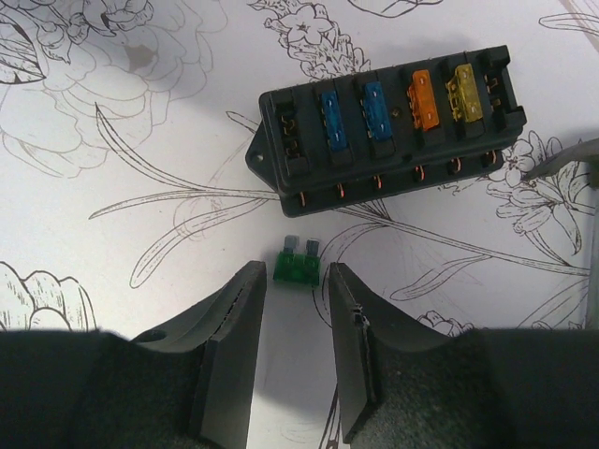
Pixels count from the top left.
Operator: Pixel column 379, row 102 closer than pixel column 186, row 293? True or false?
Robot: true
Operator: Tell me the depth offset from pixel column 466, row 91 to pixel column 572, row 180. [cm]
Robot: Pixel column 572, row 180 is 3.7 cm farther back.
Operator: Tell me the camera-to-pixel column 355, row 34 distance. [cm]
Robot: 16.1 cm or so.
